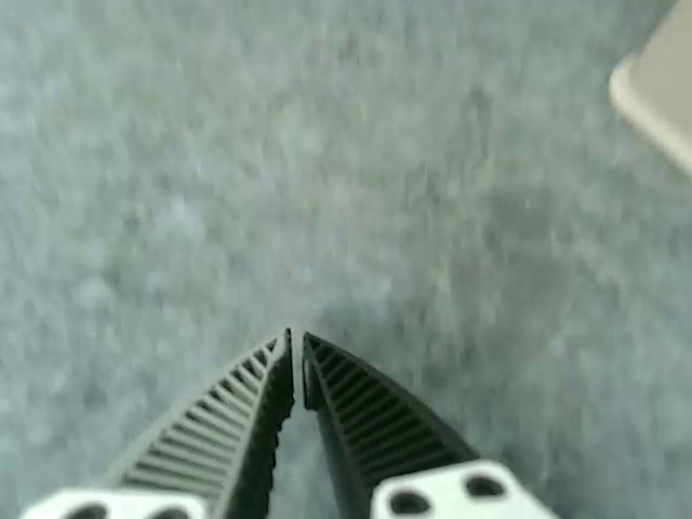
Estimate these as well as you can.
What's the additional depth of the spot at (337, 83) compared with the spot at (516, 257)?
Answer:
2.8 centimeters
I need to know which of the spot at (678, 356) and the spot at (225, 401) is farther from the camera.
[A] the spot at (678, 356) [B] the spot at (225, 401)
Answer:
[A] the spot at (678, 356)
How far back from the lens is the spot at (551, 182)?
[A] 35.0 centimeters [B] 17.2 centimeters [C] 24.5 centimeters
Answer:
[B] 17.2 centimeters
